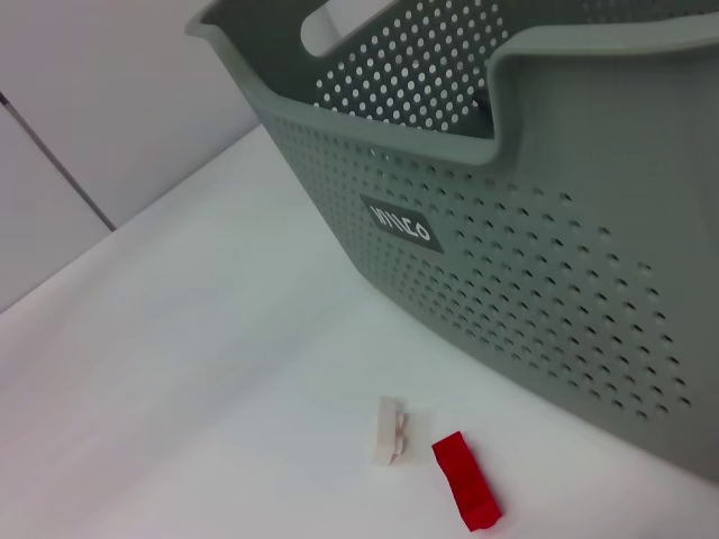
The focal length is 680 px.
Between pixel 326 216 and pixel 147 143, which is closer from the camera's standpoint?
pixel 326 216

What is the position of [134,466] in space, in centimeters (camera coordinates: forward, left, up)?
(43.3, 14.7, -12.2)

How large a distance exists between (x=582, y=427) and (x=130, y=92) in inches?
23.77

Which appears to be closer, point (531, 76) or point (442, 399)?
point (531, 76)

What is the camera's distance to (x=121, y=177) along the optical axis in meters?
0.750

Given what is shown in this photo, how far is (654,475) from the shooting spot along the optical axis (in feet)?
0.893

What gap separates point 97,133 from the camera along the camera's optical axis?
2.366 ft

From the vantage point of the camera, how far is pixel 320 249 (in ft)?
1.722

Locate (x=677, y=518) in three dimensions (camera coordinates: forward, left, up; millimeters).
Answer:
(256, -116, -91)

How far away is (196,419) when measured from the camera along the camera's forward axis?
1.444ft

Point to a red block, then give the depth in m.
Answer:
(467, 481), 0.300 m

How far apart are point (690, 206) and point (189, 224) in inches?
22.85

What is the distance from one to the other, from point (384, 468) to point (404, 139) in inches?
6.93

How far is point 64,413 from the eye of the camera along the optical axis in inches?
20.51

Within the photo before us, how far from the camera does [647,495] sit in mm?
268

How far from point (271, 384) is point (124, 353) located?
7.01 inches

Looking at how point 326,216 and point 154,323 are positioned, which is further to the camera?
point 154,323

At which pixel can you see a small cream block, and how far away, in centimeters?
[390, 430], 34.1 centimeters

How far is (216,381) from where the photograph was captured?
1.510ft

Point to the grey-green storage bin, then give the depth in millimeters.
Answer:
[563,281], 228 millimeters
